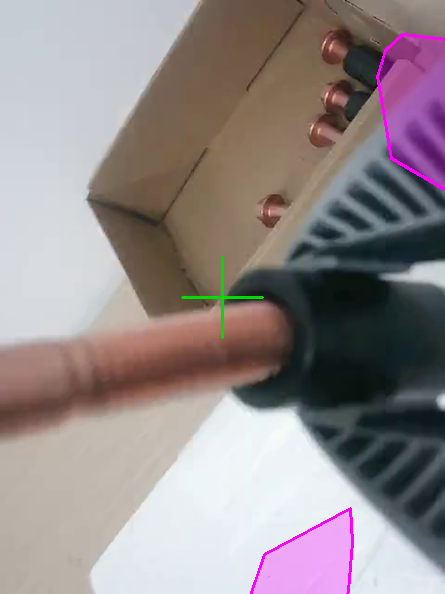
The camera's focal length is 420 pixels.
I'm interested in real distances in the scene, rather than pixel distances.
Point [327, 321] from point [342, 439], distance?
2.9 cm
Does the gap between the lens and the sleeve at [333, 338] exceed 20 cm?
no
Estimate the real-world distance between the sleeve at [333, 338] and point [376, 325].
1.3 cm
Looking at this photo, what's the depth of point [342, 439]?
10.2 cm
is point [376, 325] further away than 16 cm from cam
no
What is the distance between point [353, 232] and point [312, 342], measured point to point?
3.0 cm
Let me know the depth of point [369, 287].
11.0 cm
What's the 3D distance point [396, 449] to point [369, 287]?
4.0 cm
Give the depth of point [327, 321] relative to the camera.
9.9 cm
